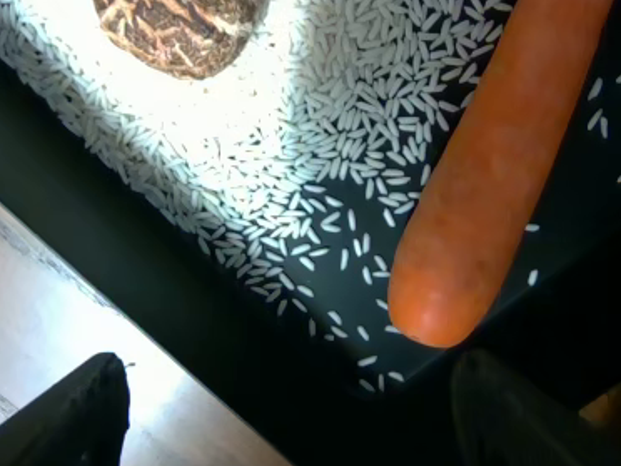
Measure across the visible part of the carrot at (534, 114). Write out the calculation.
Physical size: about 2.4 cm
Edges: (478, 91), (565, 128)
Size in pixels = sqrt((565 - 478)^2 + (128 - 91)^2) = 95 px
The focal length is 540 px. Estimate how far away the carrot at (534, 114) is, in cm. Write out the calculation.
Depth = focal length * physical size / size in pixels = 540 * 2.4 / 95 = 13.6 cm
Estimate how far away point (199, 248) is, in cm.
17.6
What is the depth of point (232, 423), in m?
0.198
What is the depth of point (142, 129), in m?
0.164
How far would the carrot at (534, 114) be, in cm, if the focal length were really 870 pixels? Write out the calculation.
Depth = focal length * physical size / size in pixels = 870 * 2.4 / 95 = 22.0 cm
